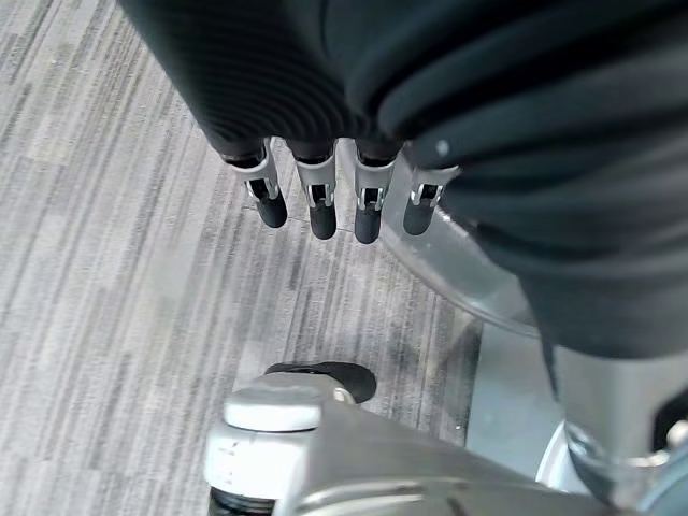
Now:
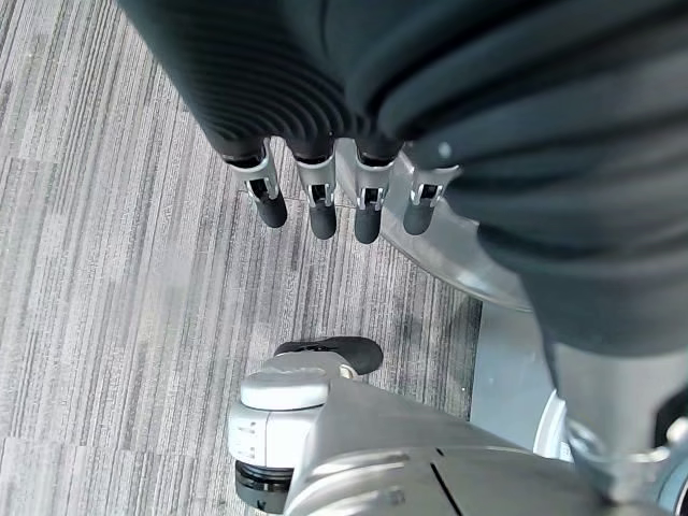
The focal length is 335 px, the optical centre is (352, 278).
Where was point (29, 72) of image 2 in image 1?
[50, 77]
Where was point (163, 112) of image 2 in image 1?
[179, 126]
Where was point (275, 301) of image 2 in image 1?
[270, 320]
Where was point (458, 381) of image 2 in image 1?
[453, 418]
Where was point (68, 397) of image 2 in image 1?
[39, 406]
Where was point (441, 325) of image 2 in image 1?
[438, 357]
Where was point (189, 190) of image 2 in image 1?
[195, 203]
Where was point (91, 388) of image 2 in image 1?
[65, 398]
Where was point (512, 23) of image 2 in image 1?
on the gripper
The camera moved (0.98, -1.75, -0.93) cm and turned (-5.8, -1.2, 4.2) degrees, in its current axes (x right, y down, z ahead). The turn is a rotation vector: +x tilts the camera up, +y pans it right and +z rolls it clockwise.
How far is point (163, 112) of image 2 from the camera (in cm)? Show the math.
Match in image 1: (179, 126)
Lens distortion: small
With the camera's turn undone = (179, 126) rotated by (5.8, 1.2, -4.2) degrees = (167, 99)
Disparity in y = 99 - 112 = -13 px
Pixels from centre = 99 - 278 = -179 px
Depth = (focal length * move down - pixels from centre * move ahead) / disparity = (335 * (-1.75) - (-179) * (-0.93)) / (-13) = (-586.25 - 166.47) / (-13) = -752.72 / (-13) = 57.9 cm
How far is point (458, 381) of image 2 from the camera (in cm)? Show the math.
Match in image 1: (453, 418)
Lens distortion: small
With the camera's turn undone = (453, 418) rotated by (5.8, 1.2, -4.2) degrees = (466, 373)
Disparity in x = 466 - 458 = 8 px, too small to triangulate
Depth by eye ~ 57.4 cm
